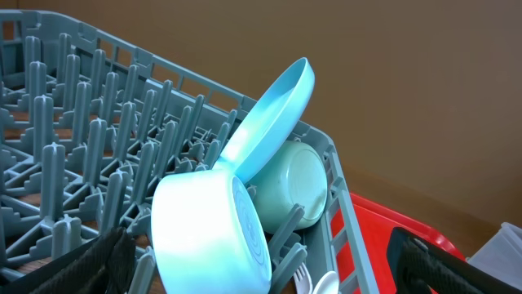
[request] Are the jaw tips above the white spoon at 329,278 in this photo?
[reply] Yes.
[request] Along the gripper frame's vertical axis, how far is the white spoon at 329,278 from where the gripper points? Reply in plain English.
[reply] That's 13 centimetres down, gripper frame.
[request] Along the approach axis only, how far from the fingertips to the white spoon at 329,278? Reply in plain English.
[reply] That'd be 8 centimetres.
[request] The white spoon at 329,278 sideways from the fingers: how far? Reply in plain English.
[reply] It comes to 6 centimetres to the right.
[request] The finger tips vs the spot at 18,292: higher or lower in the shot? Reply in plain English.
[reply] The finger tips are higher in the shot.
